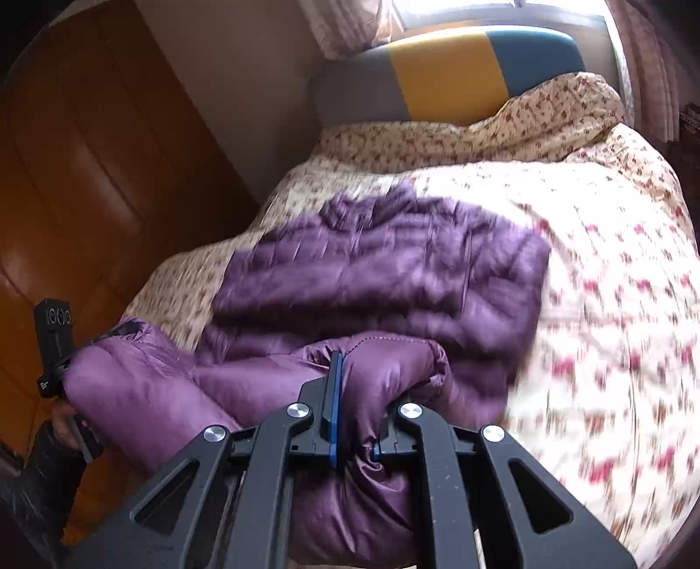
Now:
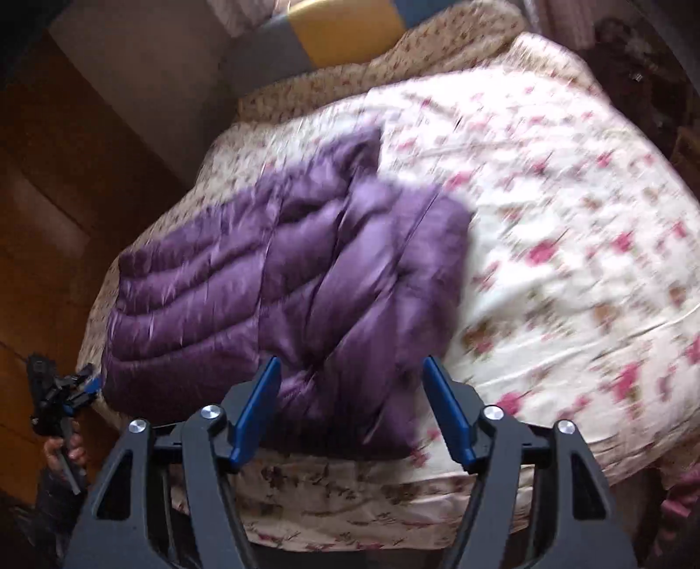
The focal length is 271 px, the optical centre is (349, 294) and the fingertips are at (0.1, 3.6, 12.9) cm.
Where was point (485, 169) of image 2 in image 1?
[589, 354]
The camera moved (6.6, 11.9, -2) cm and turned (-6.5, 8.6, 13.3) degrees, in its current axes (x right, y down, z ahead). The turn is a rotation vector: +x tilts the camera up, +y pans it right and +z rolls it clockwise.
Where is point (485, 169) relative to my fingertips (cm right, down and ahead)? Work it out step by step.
In image 1: (589, 354)
Lens distortion: too large to triangulate
Estimated depth ≈ 24.5 cm
Right of the camera ≈ 14.9 cm
Down from the camera ≈ -13.6 cm
Offset = (right, down, depth) - fingertips = (14.9, -13.6, 24.5) - (0.1, 3.6, 12.9) = (14.8, -17.2, 11.6) cm
Is that point where the fingertips would close? no
